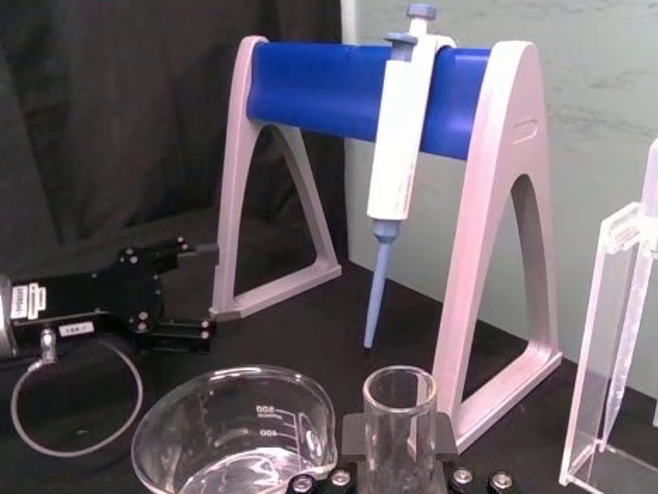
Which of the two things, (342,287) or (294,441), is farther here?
(342,287)

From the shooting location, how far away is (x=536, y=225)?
1.290 feet

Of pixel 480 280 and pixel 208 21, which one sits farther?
pixel 208 21

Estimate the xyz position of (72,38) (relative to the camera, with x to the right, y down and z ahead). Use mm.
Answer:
(-332, -270, 731)

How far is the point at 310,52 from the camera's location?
1.521ft

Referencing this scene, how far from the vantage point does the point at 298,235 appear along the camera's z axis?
2.616ft

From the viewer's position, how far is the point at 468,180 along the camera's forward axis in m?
0.34

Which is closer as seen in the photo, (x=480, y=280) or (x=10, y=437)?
(x=480, y=280)

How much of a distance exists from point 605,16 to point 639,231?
1.592 ft

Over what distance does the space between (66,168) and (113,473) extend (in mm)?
508

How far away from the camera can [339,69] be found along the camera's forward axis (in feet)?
1.43

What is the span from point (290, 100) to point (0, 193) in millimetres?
479

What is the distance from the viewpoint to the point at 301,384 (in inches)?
11.63

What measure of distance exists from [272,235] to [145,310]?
0.41 m

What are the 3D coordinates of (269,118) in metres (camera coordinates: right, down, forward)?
(-0.054, -0.117, 0.512)

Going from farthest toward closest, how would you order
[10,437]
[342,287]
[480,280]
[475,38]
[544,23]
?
[475,38]
[544,23]
[342,287]
[10,437]
[480,280]

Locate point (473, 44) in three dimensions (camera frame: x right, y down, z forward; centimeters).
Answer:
(21.2, -29.8, 80.6)

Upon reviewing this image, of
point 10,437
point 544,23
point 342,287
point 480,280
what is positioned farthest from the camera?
point 544,23

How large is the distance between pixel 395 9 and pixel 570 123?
352 millimetres

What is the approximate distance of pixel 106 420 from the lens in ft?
1.50

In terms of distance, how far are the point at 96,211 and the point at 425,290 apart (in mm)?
594

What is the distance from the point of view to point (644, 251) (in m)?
0.29

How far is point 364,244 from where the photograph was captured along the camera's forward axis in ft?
3.81
